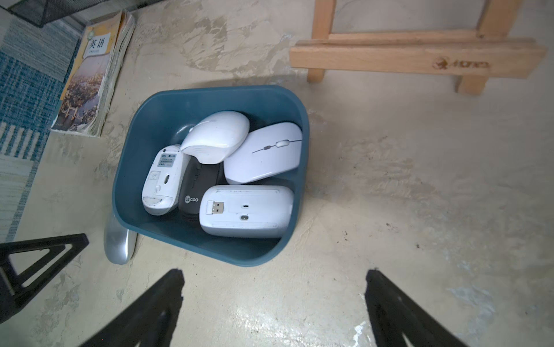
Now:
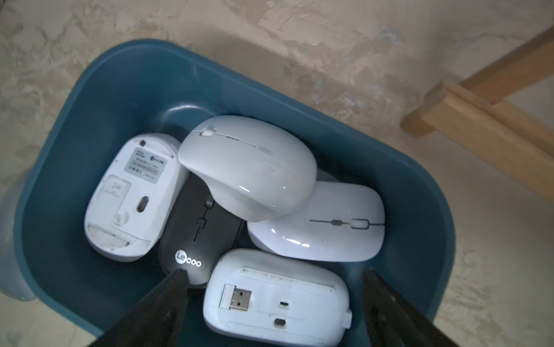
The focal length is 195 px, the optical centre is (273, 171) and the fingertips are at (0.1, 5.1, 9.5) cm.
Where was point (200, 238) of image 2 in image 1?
[196, 185]
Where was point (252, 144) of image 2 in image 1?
[206, 121]
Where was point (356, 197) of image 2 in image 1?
[278, 130]
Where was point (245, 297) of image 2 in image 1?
[221, 206]
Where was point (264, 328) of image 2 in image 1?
[235, 222]
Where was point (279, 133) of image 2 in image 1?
[222, 111]
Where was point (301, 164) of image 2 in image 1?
[233, 120]
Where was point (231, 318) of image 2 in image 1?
[214, 219]
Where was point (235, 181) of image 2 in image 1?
[199, 142]
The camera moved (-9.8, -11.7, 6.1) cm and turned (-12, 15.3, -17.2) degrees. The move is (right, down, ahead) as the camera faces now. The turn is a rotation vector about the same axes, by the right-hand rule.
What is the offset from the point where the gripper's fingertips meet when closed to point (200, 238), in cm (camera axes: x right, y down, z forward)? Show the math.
Same point in image 1: (196, 185)
Lens distortion: small
With the camera's turn undone = (196, 185) rotated by (12, -15.3, 17.2) degrees = (131, 106)
Shift in y = 106 - 238 = -132 px
Pixels from centre = 106 - 171 = -65 px
Depth = (focal length · move down - pixels from centre · move ahead) / shift = (195 · (-11.7) - (-65) · 6.1) / (-132) = (-2281.5 - (-396.5)) / (-132) = -1885 / (-132) = 14.3 cm
Right of the camera ≈ -5.3 cm
Down from the camera ≈ 4.5 cm
Offset = (right, down, depth) - fingertips = (-5.3, 4.5, 14.3) - (0.1, 5.1, 9.5) = (-5.4, -0.6, 4.8) cm
Would closing now pinch that exact spot? no
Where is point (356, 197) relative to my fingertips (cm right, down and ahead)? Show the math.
Same point in image 1: (278, 130)
Lens distortion: small
With the camera's turn undone = (278, 130) rotated by (12, -15.3, 17.2) degrees = (244, 79)
Shift in y = 79 - 197 = -118 px
Pixels from centre = 79 - 171 = -92 px
Depth = (focal length · move down - pixels from centre · move ahead) / shift = (195 · (-11.7) - (-92) · 6.1) / (-118) = (-2281.5 - (-561.2)) / (-118) = -1720.3 / (-118) = 14.6 cm
Right of the camera = (x - centre x) · depth / focal length = (356 - 273) · 14.6 / 195 = 6.2 cm
Down from the camera = (y - centre y) · depth / focal length = (197 - 171) · 14.6 / 195 = 1.9 cm
Offset = (right, down, depth) - fingertips = (6.2, 1.9, 14.6) - (0.1, 5.1, 9.5) = (6.1, -3.2, 5.1) cm
Would closing now pinch that exact spot? no
